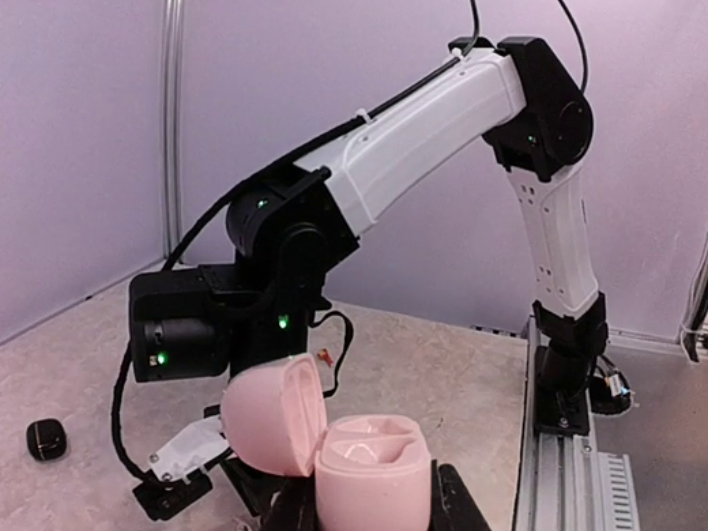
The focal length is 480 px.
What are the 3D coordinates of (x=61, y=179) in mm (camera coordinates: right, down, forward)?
(-481, -138, 684)

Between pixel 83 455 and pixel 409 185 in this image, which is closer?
pixel 409 185

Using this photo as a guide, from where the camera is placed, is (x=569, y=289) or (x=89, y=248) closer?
(x=569, y=289)

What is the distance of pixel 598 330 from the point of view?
0.523 meters

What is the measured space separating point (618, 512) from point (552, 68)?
422 millimetres

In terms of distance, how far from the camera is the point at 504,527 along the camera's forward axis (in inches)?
15.14

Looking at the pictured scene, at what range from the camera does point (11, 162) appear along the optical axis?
579 mm

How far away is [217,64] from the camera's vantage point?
2.751 feet

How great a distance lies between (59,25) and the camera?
59.0 cm

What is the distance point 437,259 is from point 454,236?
5.1 centimetres

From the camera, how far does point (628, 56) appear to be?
1.979ft

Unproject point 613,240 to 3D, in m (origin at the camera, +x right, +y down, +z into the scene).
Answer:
(0.421, -0.038, 0.705)

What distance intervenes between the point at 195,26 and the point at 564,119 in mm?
756

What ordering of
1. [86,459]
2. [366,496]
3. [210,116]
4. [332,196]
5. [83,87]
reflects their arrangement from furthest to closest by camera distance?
1. [210,116]
2. [83,87]
3. [86,459]
4. [332,196]
5. [366,496]

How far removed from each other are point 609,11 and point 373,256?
1.895 ft

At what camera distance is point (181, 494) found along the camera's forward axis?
29.2cm

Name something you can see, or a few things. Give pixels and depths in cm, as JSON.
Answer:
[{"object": "black case", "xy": [46, 439], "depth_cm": 40.7}, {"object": "pink charging case", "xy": [366, 478], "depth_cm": 6.9}]

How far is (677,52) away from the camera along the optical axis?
0.571m
